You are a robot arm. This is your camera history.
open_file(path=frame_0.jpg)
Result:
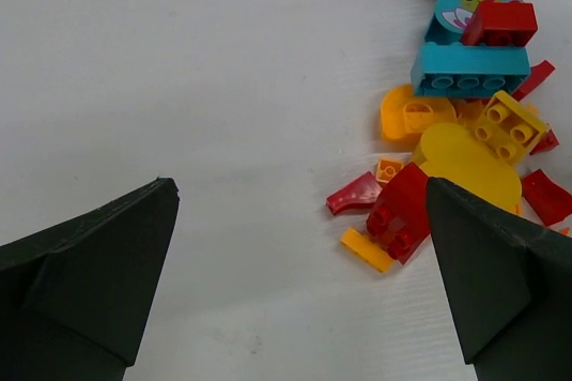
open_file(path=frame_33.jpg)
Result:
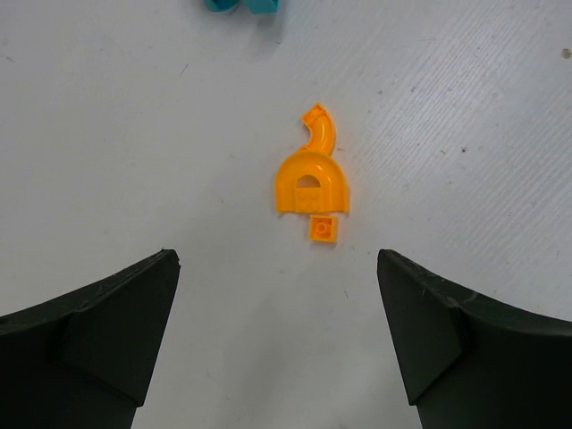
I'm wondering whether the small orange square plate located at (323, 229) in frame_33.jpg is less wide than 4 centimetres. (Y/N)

Y

